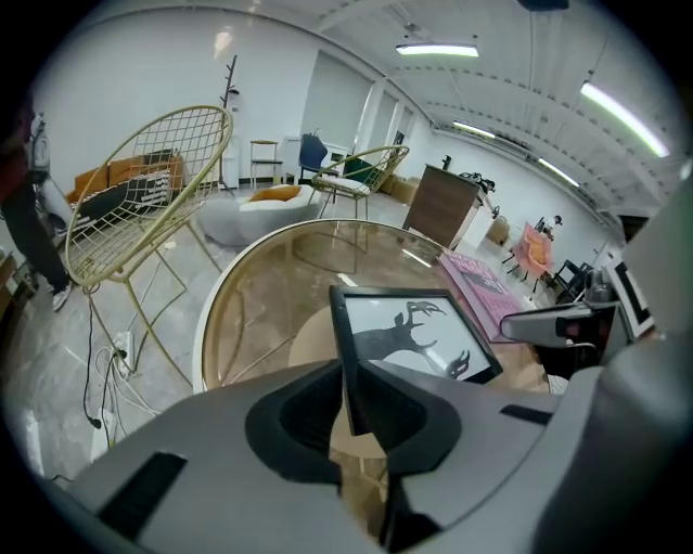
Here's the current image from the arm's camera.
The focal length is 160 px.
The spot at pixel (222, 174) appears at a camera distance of one hundred seventy-five centimetres.
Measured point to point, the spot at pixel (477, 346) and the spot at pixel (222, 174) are two hundred ninety-one centimetres apart.
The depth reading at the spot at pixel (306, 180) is two hundred sixty-seven centimetres.
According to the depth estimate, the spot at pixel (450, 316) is nineteen centimetres from the camera.
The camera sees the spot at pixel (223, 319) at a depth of sixteen centimetres.
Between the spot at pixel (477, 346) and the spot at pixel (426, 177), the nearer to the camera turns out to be the spot at pixel (477, 346).
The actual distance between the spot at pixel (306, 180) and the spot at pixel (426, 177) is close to two hundred twenty-five centimetres.
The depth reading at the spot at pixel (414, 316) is eighteen centimetres.
